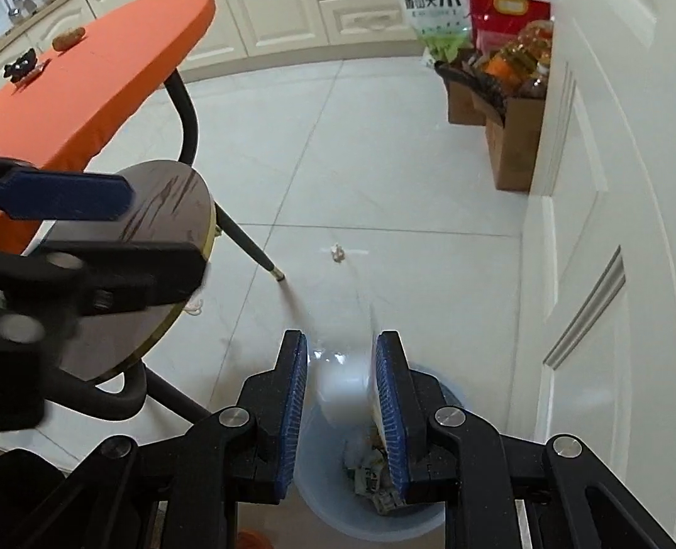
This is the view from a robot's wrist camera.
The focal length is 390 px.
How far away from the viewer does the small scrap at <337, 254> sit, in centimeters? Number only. 100.0
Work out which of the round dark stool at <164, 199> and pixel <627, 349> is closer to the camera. pixel <627, 349>
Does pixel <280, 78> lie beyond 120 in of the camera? No
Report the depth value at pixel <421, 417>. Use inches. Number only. 3.2
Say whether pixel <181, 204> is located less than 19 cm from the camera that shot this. No
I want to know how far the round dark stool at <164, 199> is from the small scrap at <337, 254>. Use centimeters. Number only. 56.7
